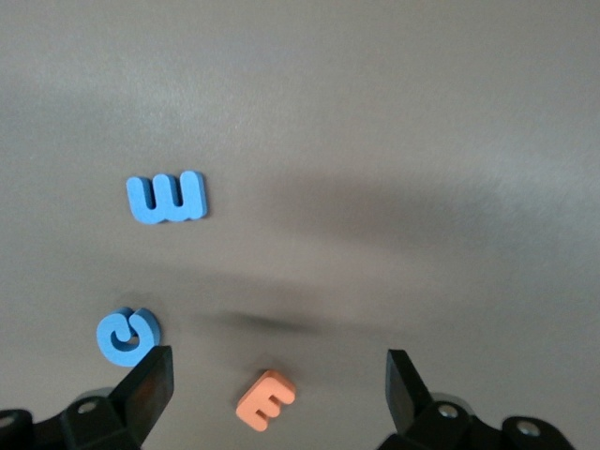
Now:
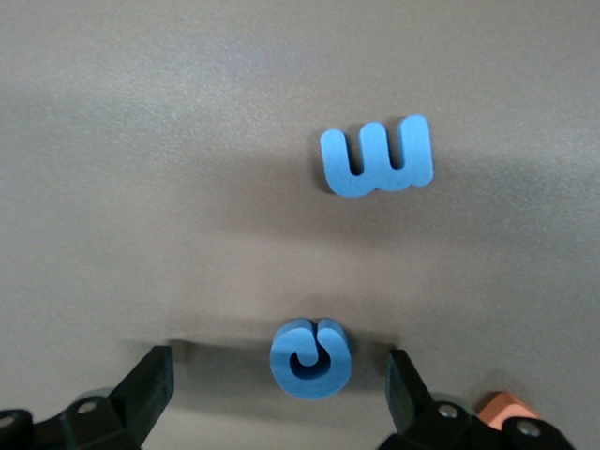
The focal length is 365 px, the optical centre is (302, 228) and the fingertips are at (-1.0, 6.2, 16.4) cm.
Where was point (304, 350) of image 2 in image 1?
[120, 329]
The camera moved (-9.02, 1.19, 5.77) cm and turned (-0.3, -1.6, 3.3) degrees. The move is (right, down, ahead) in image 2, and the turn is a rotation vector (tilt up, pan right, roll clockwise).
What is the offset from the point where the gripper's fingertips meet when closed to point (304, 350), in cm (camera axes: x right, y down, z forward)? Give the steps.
In image 1: (120, 329)
Lens distortion: small
Without the rotation = (120, 329) rotated by (0.3, 1.6, -3.3) degrees = (139, 335)
Disparity in x = 139 − 304 = -165 px
Pixels from centre = 139 − 302 = -163 px
Depth = (focal length × move right − pixels from centre × move ahead) / disparity = (365 × (-9.02) − (-163) × 5.77) / (-165) = (-3292.3 − (-940.51)) / (-165) = -2351.79 / (-165) = 14.3 cm
Right of the camera = (x − centre x) × depth / focal length = (304 − 302) × 14.3 / 365 = 0.1 cm
Down from the camera = (y − centre y) × depth / focal length = (350 − 228) × 14.3 / 365 = 4.8 cm
Offset = (right, down, depth) − fingertips = (0.1, 4.8, 14.3) − (-1.0, 6.2, 16.4) = (1.1, -1.4, -2.1) cm
Between the fingers? maybe
